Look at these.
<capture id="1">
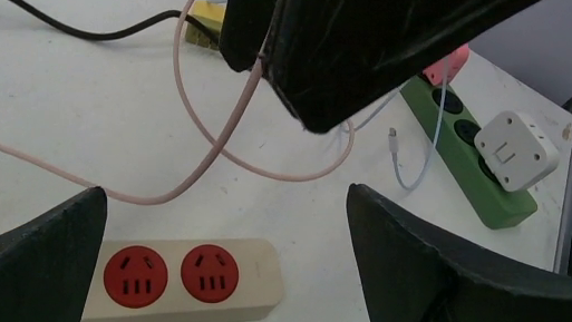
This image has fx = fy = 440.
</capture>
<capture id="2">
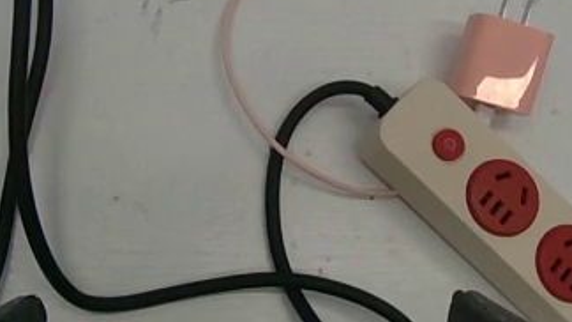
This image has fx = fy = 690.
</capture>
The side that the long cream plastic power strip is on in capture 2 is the right.
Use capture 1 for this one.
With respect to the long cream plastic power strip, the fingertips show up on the right side of the frame.
